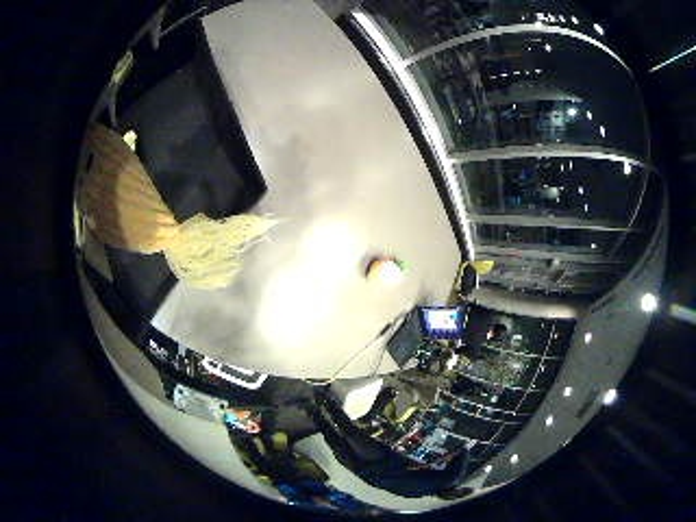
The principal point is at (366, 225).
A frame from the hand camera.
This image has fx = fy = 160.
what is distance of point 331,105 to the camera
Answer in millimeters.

381

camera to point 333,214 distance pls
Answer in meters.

0.410

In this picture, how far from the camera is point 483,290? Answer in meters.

3.961

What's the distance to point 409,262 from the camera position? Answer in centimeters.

66.9

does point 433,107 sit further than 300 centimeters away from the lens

no

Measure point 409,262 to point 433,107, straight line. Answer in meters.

1.887

